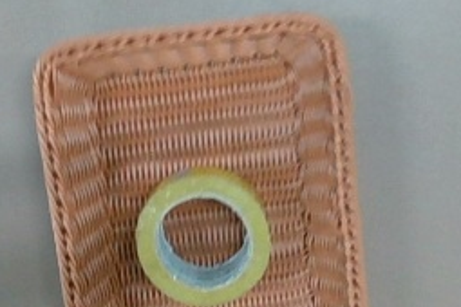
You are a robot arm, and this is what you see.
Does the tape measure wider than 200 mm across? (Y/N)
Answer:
N
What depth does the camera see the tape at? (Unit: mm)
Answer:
580
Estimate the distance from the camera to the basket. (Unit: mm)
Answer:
598
